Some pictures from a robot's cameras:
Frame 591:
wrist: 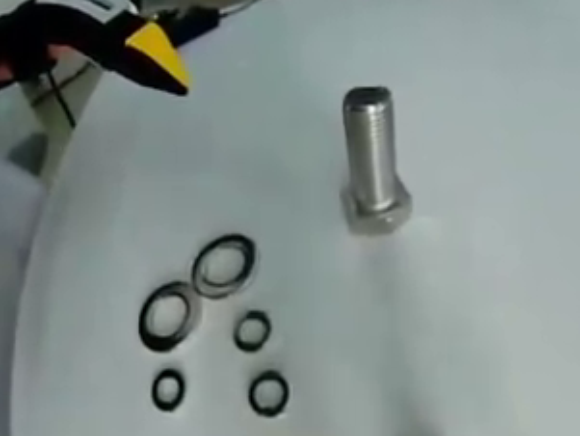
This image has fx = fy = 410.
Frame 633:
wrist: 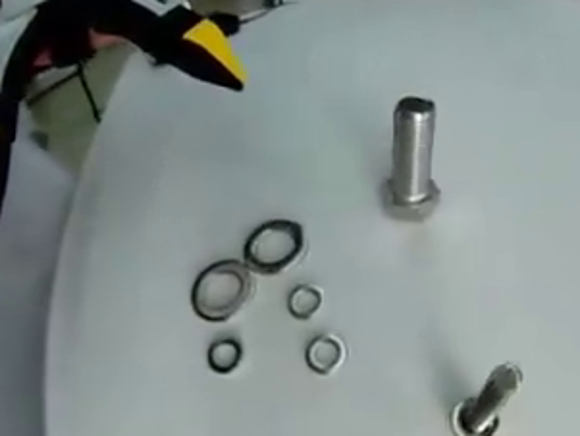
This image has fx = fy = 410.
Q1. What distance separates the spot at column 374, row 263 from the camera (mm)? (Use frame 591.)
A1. 175

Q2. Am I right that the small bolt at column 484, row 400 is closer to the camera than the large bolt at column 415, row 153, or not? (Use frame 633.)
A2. yep

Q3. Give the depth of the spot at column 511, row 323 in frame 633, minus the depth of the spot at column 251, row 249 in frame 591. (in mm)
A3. -37

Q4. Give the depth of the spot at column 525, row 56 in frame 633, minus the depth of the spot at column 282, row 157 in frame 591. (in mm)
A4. 91

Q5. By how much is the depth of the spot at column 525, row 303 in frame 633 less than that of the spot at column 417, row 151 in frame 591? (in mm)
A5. 51

